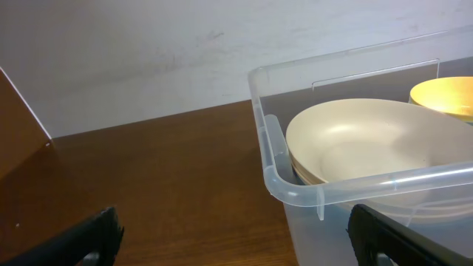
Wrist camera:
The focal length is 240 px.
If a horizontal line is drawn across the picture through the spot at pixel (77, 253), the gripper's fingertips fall above it.
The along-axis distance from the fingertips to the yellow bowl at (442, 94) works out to 28.4 centimeters.
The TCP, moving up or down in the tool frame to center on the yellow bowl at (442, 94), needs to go 3.5 centimeters down.
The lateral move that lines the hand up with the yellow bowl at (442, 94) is 31.4 centimeters right.
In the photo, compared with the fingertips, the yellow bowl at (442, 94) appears higher.
